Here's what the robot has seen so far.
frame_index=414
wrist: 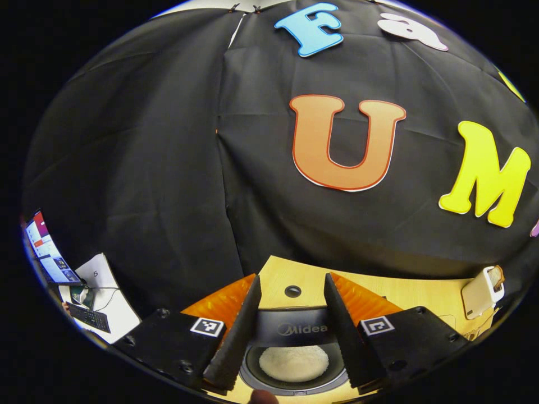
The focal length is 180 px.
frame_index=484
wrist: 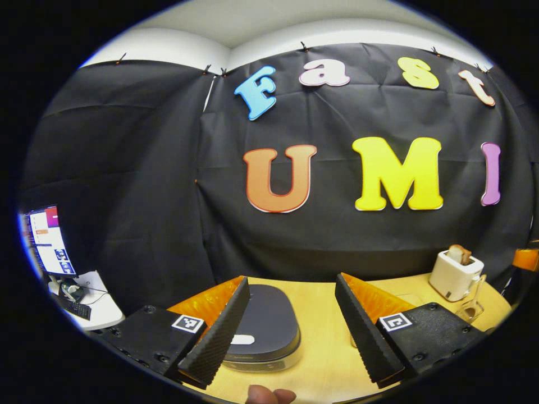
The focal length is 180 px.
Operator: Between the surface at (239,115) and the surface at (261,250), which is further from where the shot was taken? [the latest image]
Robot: surface at (239,115)
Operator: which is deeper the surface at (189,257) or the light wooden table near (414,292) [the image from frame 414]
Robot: surface at (189,257)
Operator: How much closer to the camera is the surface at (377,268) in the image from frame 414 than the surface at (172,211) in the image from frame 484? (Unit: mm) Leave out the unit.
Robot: 285
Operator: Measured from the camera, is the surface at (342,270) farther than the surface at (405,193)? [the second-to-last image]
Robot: yes
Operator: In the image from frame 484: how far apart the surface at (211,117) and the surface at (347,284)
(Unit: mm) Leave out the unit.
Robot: 1052
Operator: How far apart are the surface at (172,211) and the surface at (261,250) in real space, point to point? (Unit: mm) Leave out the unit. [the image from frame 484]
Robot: 476
